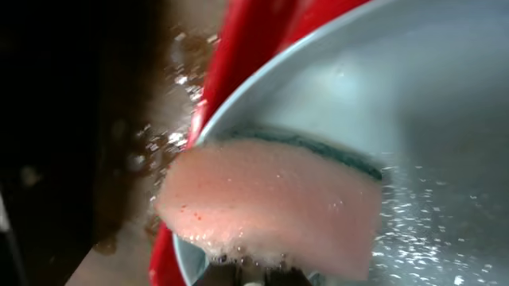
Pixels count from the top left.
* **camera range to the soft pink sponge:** 0.071 m
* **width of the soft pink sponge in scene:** 0.034 m
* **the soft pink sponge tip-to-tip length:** 0.065 m
